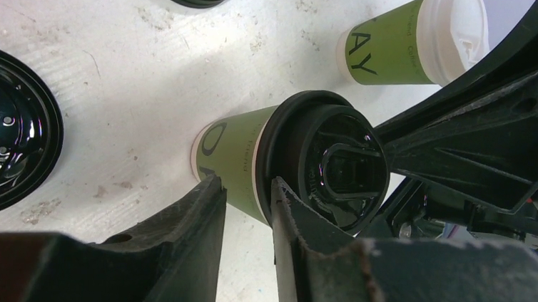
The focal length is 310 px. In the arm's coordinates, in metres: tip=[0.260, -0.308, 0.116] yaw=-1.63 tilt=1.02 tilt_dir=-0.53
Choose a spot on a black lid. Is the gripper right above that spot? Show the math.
Black lid: at (9, 121)
Going straight down, the gripper lands at: (167, 165)
Offset right in the image ≈ -0.095 m
Offset up in the image ≈ 0.029 m
Image right, in the arm's axes = (cos(yaw), sin(yaw)) = (cos(-1.63), sin(-1.63)) = (-0.059, -0.998)
Image up, in the arm's axes = (-sin(yaw), cos(yaw)) = (0.998, -0.059)
Move = offset right × image right + offset up × image up = -0.095 × (-0.059, -0.998) + 0.029 × (0.998, -0.059) = (0.035, 0.093) m
New position = tip + move = (0.260, -0.308) + (0.035, 0.093) = (0.295, -0.215) m
Length of the move = √(0.035² + 0.093²) = 0.099 m
Lined up (within 0.02 m)? 0.099 ≥ 0.02, so no
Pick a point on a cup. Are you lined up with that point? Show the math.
Cup: at (419, 45)
Going straight down, the gripper lands at: (167, 165)
Offset right in the image ≈ 0.174 m
Offset up in the image ≈ 0.099 m
Image right, in the arm's axes = (cos(yaw), sin(yaw)) = (cos(-1.63), sin(-1.63)) = (-0.059, -0.998)
Image up, in the arm's axes = (-sin(yaw), cos(yaw)) = (0.998, -0.059)
Move = offset right × image right + offset up × image up = 0.174 × (-0.059, -0.998) + 0.099 × (0.998, -0.059) = (0.089, -0.179) m
New position = tip + move = (0.260, -0.308) + (0.089, -0.179) = (0.349, -0.487) m
Length of the move = √(0.089² + (-0.179)²) = 0.200 m
Lined up (within 0.02 m)? 0.200 ≥ 0.02, so no
